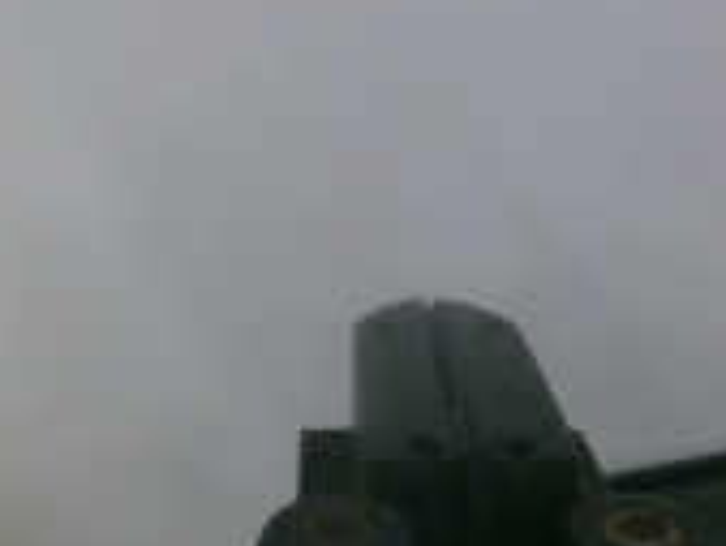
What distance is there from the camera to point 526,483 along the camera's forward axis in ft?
0.24

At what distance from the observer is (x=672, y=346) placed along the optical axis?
125mm

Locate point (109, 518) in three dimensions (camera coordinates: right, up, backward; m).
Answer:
(-0.039, -0.037, -0.140)

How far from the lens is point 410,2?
0.15 metres

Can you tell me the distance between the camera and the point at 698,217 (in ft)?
0.42

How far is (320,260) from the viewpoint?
0.14m

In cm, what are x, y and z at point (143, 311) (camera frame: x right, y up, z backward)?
(-3.4, -0.6, -14.6)

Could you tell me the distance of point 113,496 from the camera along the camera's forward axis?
0.14 metres

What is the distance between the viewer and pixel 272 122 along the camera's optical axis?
148 millimetres

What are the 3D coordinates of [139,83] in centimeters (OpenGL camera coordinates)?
(-3.7, 3.1, -15.6)

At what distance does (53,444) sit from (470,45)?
0.09 m

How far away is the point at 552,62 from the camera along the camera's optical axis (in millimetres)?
139

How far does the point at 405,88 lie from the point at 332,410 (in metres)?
0.05

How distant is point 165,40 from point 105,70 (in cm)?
1.2

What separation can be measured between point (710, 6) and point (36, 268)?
4.37 inches

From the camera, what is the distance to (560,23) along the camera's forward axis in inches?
5.51

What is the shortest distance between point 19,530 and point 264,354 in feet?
0.16

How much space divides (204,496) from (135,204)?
0.158ft
